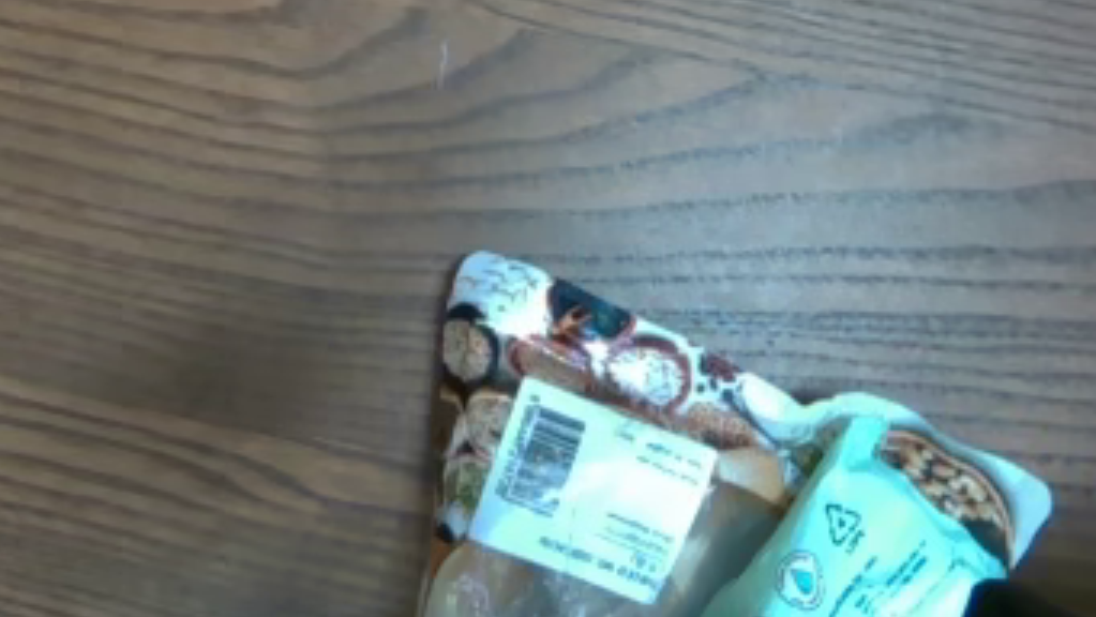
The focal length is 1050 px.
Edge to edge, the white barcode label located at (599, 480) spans 1.9 inches.
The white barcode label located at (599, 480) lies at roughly 9.4 inches from the camera.
